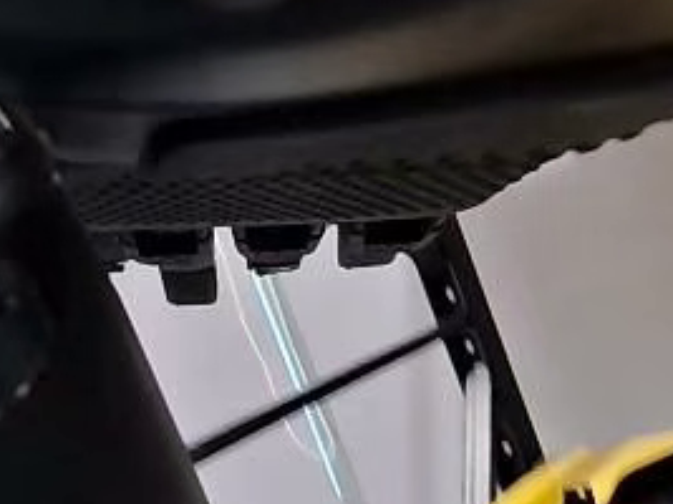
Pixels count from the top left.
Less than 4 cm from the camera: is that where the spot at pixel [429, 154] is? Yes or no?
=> No
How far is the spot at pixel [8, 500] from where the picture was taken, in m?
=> 0.054 m
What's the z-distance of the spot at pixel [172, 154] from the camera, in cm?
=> 6.6 cm
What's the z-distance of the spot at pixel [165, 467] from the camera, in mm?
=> 64 mm
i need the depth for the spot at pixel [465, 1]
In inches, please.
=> 2.3 in
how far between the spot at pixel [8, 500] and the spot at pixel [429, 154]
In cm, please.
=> 4.8 cm
